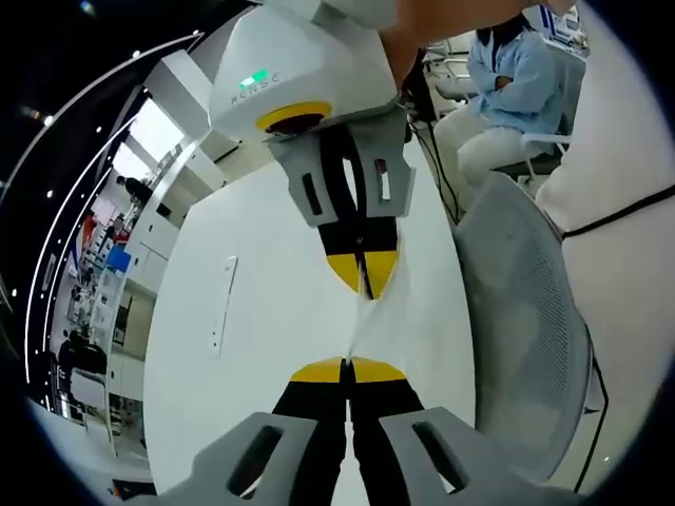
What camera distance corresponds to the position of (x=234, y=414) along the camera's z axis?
1.237 ft

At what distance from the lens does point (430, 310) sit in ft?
1.154

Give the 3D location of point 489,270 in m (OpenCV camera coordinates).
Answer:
(0.244, 0.030, 0.312)

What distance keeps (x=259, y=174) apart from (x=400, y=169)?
33.26 inches

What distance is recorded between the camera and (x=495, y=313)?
0.291 m

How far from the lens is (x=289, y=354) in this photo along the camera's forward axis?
1.347ft

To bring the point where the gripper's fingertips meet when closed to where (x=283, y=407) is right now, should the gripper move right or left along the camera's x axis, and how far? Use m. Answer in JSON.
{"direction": "left", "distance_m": 0.018}

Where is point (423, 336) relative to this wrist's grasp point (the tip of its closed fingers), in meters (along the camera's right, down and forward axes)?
(0.136, 0.090, 0.212)

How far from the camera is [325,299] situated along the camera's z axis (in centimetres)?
44.3

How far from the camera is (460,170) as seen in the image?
80.7cm

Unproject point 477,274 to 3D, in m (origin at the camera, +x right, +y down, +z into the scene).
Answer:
(0.236, 0.039, 0.340)

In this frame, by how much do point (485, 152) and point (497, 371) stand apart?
0.790m

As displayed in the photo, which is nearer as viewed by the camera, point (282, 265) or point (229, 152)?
point (282, 265)

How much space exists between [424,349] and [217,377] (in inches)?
19.85

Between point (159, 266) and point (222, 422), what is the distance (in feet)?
7.239

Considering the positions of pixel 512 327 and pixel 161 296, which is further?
pixel 161 296

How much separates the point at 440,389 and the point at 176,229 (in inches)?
110.10

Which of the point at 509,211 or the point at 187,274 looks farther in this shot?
the point at 187,274

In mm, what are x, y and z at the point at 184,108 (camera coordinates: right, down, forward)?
(-2572, -2333, 2307)

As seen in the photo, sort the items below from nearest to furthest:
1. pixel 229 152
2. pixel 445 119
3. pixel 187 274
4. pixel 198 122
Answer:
pixel 187 274, pixel 445 119, pixel 198 122, pixel 229 152

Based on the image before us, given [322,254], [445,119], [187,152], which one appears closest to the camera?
[322,254]

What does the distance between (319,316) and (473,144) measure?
86.0cm

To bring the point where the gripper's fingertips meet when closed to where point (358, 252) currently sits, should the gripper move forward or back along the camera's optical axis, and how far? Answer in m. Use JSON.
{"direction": "forward", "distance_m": 0.025}

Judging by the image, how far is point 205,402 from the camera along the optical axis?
1.374 feet

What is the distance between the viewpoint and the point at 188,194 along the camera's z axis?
260.5cm

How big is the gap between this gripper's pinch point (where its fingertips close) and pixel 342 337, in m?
0.287

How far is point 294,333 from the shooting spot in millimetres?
430
